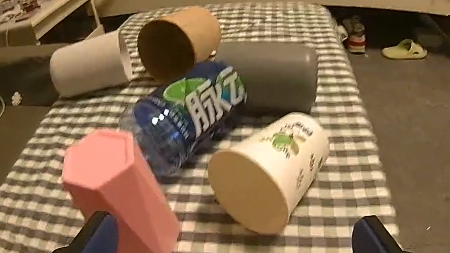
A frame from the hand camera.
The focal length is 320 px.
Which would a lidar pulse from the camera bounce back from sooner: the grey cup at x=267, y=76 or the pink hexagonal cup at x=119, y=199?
The pink hexagonal cup
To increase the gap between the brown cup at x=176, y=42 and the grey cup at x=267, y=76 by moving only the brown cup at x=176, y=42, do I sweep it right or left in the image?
Left
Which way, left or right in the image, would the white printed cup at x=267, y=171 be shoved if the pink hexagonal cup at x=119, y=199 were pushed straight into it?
Right
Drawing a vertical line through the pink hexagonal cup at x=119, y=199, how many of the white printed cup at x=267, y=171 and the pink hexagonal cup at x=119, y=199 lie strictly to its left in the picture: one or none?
None
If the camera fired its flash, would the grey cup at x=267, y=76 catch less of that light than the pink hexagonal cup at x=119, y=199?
Yes
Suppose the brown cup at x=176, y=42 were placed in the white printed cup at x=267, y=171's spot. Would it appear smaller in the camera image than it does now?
No
